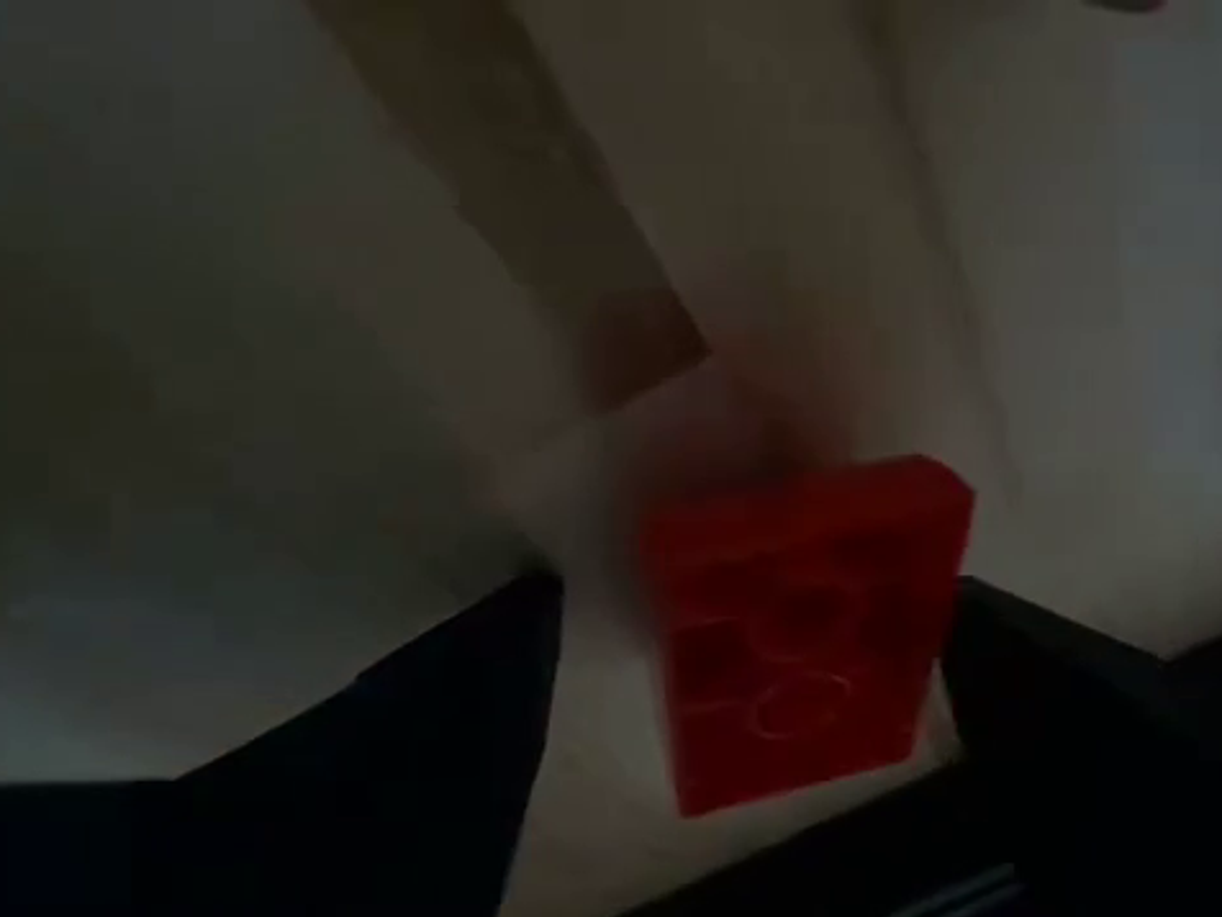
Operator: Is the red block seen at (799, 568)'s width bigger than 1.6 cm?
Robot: yes
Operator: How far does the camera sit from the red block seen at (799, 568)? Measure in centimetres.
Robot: 8.3 cm
